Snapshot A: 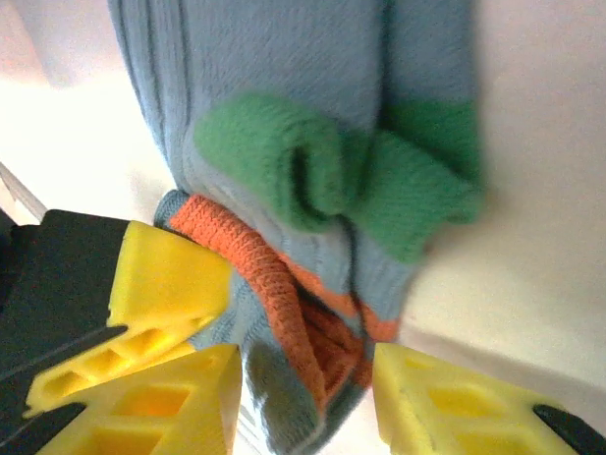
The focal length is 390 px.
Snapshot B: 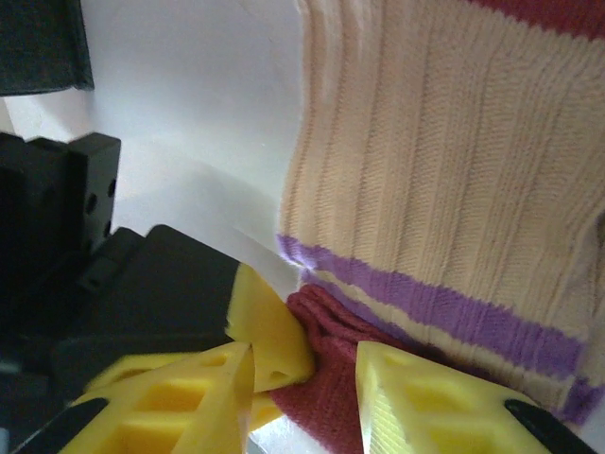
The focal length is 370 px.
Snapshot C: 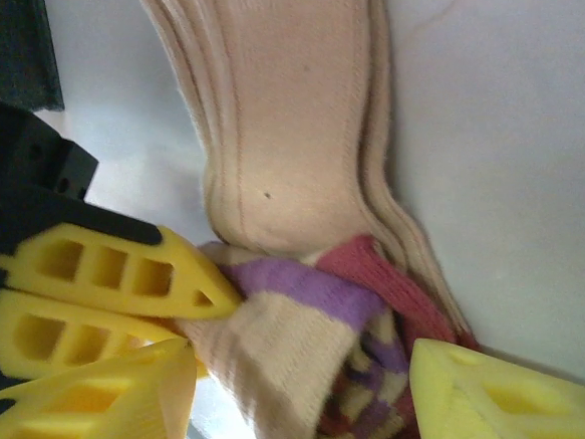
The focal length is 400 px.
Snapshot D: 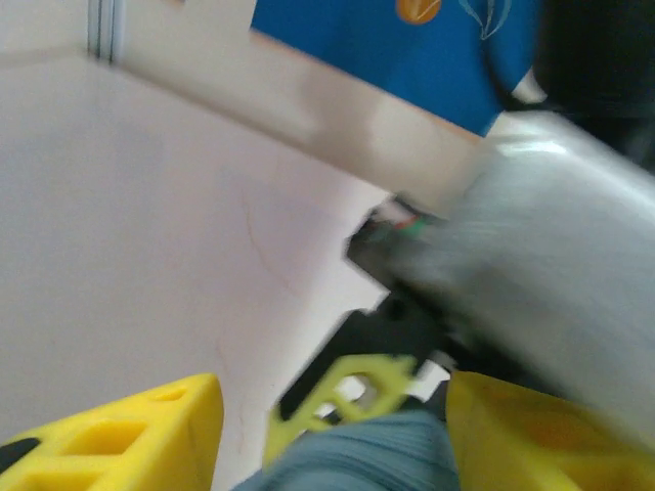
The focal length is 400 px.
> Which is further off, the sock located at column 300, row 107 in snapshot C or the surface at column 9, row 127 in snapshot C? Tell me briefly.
the surface at column 9, row 127 in snapshot C
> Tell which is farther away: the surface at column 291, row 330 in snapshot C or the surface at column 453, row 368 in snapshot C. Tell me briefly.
The surface at column 291, row 330 in snapshot C sits farther back.
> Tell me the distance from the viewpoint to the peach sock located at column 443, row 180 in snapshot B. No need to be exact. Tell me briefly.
8 cm, roughly.
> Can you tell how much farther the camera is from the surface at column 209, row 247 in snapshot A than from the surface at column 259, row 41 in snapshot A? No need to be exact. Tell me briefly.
4 cm behind.
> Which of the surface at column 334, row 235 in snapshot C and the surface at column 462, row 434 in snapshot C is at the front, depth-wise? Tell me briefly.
The surface at column 462, row 434 in snapshot C sits closer.
